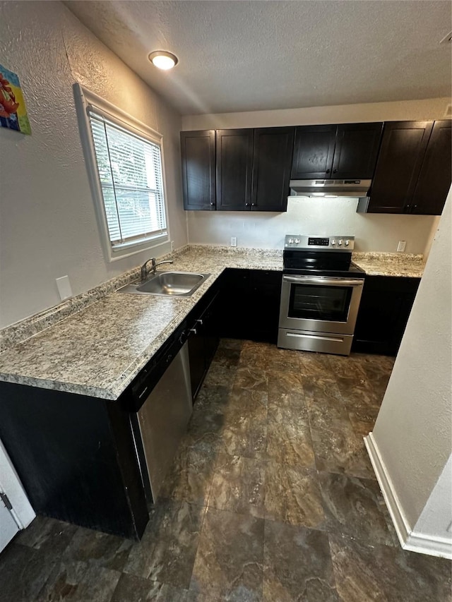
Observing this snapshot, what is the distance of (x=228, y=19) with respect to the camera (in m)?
1.30

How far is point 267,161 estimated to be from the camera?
2465mm

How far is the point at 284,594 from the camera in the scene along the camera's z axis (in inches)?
39.0

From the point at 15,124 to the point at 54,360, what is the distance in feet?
3.44

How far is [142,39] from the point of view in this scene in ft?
4.76

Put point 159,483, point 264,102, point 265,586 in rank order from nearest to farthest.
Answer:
point 265,586 < point 159,483 < point 264,102

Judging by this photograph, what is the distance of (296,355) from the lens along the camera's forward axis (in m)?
2.63

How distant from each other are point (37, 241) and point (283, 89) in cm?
232

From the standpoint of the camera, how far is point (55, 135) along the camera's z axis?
124 cm

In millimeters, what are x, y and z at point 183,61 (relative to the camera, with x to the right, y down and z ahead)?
(-294, -1680, 1660)

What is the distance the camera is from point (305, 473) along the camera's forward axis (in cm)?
146

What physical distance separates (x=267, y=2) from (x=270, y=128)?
1212 mm

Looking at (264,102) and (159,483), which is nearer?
(159,483)

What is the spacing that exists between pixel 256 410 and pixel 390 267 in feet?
6.66

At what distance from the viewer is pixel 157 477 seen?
4.15 ft

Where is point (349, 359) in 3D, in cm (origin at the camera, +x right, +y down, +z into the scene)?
(133, 63, 256)

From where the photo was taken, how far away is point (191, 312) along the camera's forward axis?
1596 millimetres

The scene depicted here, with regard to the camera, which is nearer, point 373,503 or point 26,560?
point 26,560

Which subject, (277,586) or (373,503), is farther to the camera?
(373,503)

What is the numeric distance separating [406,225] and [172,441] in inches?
123

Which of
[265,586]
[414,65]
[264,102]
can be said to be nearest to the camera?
[265,586]

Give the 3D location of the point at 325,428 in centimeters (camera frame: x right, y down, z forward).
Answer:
(74, 95, 176)

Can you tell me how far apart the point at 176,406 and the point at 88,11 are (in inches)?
87.4
